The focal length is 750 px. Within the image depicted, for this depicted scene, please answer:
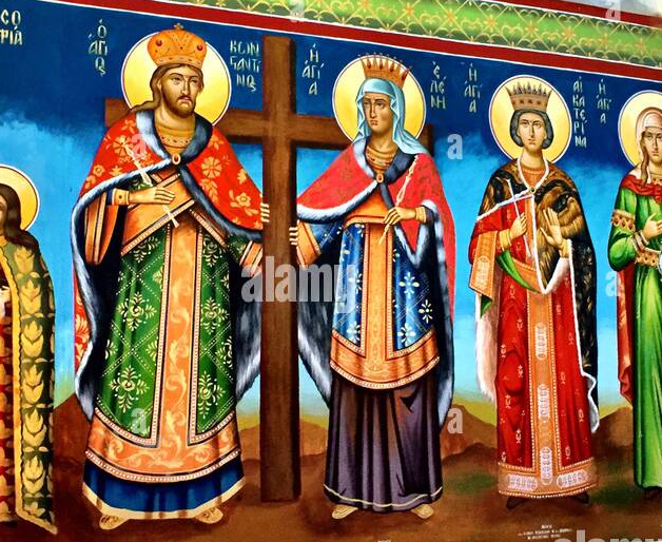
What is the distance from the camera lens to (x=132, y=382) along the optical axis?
2482mm

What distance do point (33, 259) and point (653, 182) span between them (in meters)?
2.61

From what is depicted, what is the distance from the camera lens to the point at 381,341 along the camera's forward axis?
282 cm

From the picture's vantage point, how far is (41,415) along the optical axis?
2381 mm

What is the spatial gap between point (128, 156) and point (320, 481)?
53.0 inches

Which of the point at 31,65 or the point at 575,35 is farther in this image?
the point at 575,35

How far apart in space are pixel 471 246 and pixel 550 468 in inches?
37.2

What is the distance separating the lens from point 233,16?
2858mm

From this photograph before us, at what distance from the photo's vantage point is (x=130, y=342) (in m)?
2.51

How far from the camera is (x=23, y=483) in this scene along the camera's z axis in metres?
2.32

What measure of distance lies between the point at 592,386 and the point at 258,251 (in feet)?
4.92

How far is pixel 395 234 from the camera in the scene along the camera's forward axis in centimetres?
293

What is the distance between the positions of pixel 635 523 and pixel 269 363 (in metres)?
1.68

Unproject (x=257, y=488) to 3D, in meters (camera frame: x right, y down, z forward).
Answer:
(-0.26, 0.77, 2.57)

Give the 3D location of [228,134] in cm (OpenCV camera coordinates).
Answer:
(-38, -49, 278)

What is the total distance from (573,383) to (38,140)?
2245 mm

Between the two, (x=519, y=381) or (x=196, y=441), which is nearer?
(x=196, y=441)

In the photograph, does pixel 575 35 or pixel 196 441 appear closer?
pixel 196 441

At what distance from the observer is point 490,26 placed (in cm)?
325

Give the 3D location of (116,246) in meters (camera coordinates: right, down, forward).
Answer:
(-0.74, -0.08, 2.57)

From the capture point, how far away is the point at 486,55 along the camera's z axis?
10.5 ft
